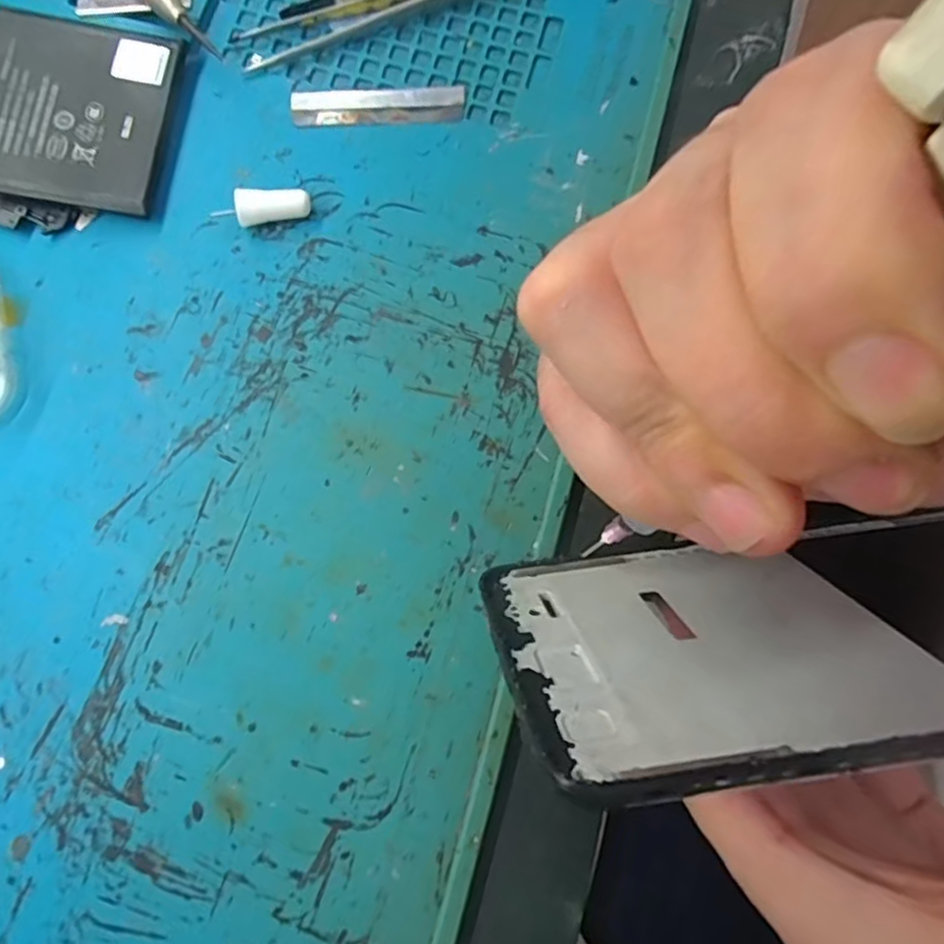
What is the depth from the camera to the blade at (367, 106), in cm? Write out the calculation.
Edges: (290, 110), (466, 104)
Real span across the view ≈ 5.9 cm
Apparent span = √((466 - 290)² + (110 - 104)²) = 176 px
Focal length ≈ 620 px
Distance from the camera = focal length × real span / apparent span = 620 × 5.9 / 176 = 20.8 cm
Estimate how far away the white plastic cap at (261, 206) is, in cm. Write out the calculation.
Edges: (211, 214), (309, 216)
Real span across the view ≈ 3.1 cm
Apparent span = √((309 - 211)² + (216 - 214)²) = 98 px
Distance from the camera = focal length × real span / apparent span = 620 × 3.1 / 98 = 19.6 cm
